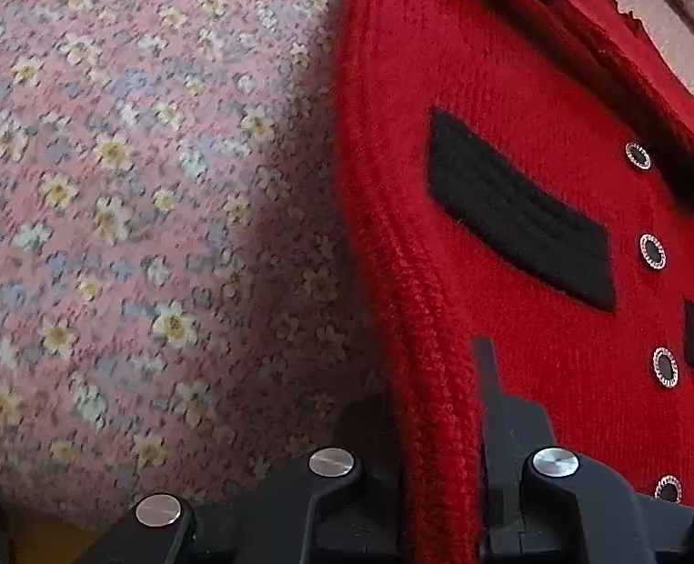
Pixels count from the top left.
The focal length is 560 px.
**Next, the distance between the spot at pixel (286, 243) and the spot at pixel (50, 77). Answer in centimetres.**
Around 8.1 cm.

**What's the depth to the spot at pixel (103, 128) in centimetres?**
Somewhere near 13.3 cm.

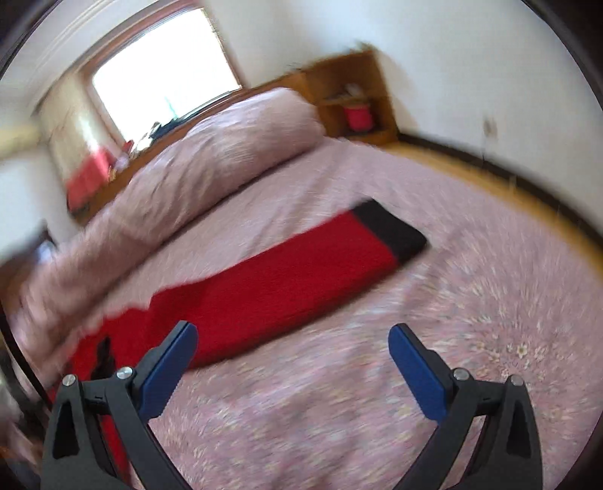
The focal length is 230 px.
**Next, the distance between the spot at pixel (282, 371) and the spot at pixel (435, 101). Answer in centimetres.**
Around 156.3 cm.

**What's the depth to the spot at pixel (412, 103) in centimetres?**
Somewhere near 114.0 cm.

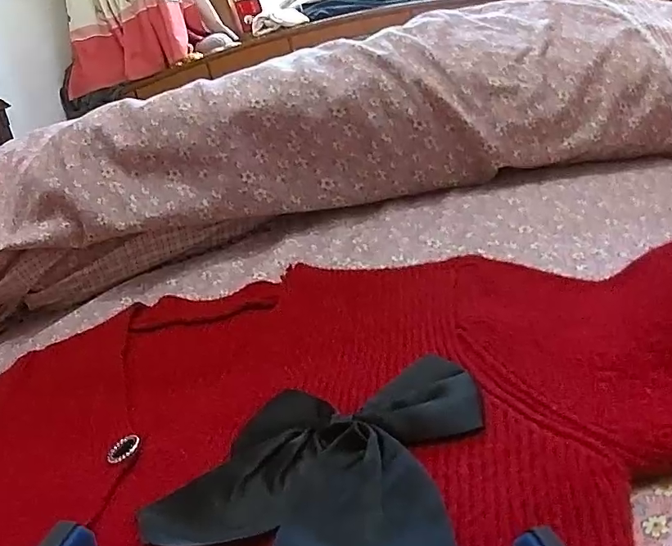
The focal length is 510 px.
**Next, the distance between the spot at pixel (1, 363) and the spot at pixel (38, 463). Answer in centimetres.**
Around 24.2 cm.

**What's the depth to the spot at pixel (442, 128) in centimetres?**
Somewhere near 44.0 cm.

